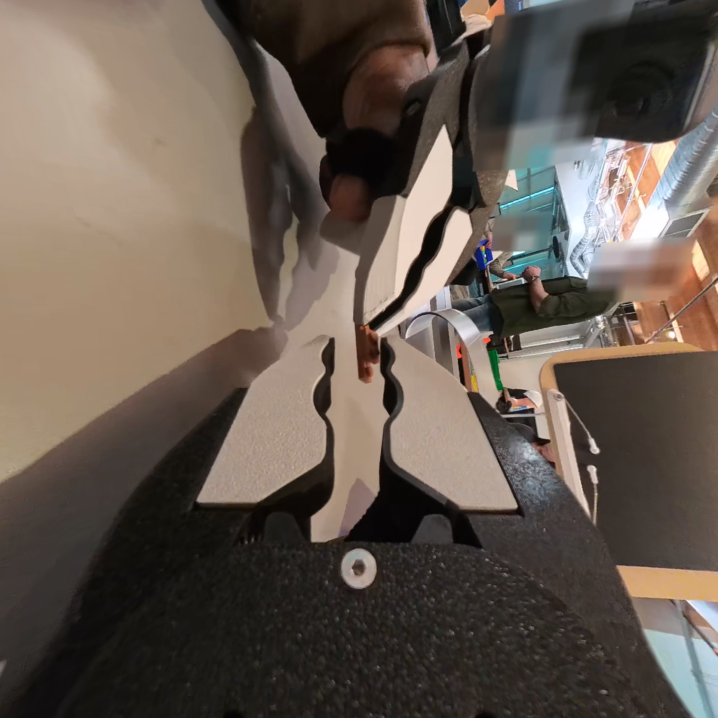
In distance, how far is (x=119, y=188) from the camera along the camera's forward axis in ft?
0.352

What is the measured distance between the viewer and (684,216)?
311.5cm

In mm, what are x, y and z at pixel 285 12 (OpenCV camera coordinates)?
(-38, -179, 156)

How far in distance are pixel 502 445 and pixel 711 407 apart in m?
0.590

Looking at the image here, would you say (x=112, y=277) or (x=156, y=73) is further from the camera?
(x=156, y=73)

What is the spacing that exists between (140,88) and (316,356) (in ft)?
0.425

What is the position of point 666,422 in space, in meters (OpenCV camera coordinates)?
(0.448, 0.092, 0.439)

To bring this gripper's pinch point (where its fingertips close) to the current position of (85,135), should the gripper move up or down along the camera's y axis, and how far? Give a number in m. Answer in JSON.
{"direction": "up", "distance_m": 0.066}

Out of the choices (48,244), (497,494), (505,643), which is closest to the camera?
(505,643)

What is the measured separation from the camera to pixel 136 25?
12.3 centimetres

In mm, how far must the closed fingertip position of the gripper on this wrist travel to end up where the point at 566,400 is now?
465

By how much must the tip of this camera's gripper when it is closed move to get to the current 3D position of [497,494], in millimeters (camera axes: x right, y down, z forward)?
(31, 38, -79)

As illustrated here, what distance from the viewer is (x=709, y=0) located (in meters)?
0.100

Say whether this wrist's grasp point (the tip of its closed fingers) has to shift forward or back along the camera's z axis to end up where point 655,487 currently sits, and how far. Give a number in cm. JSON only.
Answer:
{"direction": "forward", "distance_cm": 27.7}

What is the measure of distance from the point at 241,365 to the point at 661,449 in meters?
0.582

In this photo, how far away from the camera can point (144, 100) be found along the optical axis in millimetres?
121

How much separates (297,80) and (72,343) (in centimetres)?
19.1

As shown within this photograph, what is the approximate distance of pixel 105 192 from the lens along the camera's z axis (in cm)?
10.3

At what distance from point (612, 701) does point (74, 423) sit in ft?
0.414

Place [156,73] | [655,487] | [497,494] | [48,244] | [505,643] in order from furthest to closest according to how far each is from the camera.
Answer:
[655,487], [156,73], [48,244], [497,494], [505,643]

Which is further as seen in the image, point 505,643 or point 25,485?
point 25,485

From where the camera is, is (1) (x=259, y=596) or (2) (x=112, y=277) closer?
(1) (x=259, y=596)

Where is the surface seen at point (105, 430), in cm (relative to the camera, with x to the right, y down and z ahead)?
(-7.8, 2.2, 9.3)

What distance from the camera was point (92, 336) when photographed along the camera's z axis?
0.094 m

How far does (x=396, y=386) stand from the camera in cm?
9.7

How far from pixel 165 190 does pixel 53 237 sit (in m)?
0.048

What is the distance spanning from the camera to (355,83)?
0.165 m
